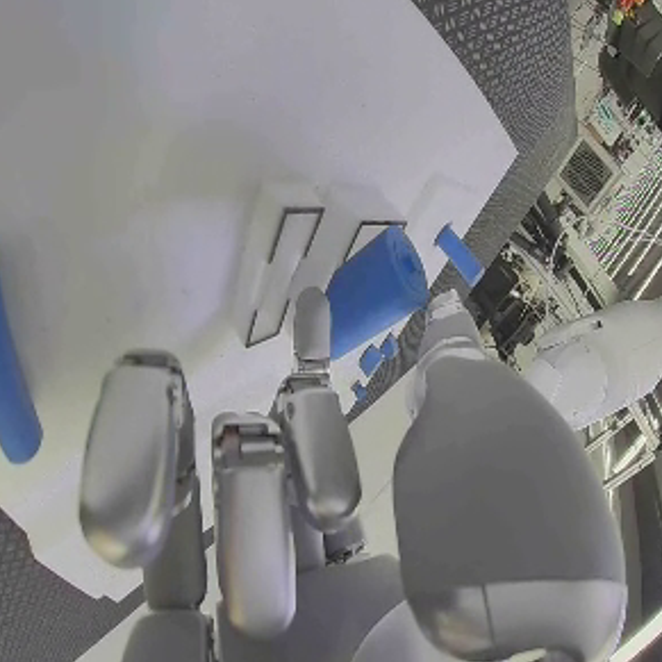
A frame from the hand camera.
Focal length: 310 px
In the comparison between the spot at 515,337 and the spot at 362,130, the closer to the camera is the spot at 362,130.
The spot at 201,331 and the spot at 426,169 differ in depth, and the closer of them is the spot at 201,331.
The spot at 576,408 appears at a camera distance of 0.277 meters.
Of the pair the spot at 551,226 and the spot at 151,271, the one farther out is the spot at 551,226.
